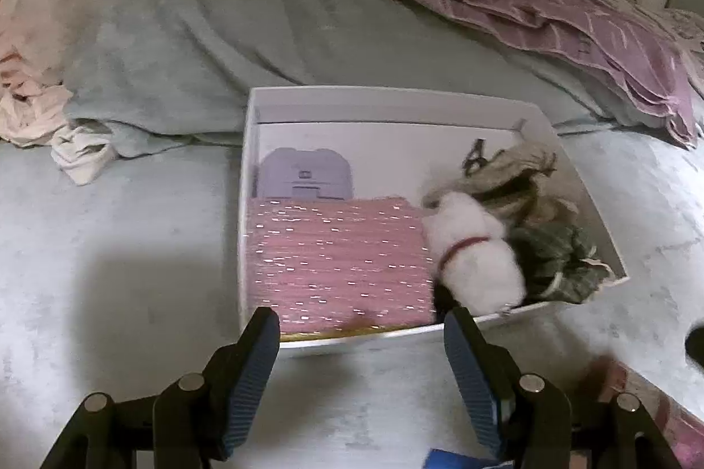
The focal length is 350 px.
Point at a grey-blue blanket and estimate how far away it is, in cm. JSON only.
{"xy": [216, 30], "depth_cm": 23.1}
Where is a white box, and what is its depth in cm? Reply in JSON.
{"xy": [398, 101], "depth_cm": 28.2}
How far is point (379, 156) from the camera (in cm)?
27.6
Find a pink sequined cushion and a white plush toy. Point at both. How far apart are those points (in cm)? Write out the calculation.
Pink sequined cushion: pixel (338, 266), depth ≈ 18.2 cm
White plush toy: pixel (475, 255), depth ≈ 18.2 cm
Offset in the image plane ≈ 7.4 cm
Depth offset = 18.2 - 18.2 = 0.0 cm
Total distance = sqrt(offset in the image plane^2 + depth offset^2) = sqrt(7.4^2 + 0.0^2) = 7.4 cm
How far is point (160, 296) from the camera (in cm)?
20.0
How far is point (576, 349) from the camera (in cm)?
20.0
